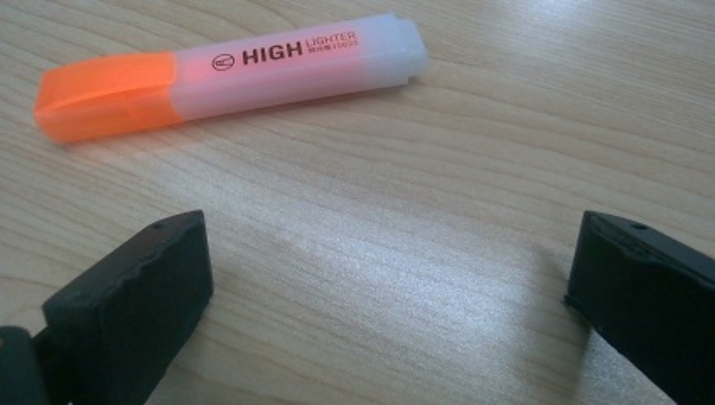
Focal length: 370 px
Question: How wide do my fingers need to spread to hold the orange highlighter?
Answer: 2.3 centimetres

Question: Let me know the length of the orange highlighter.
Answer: 12.0 centimetres

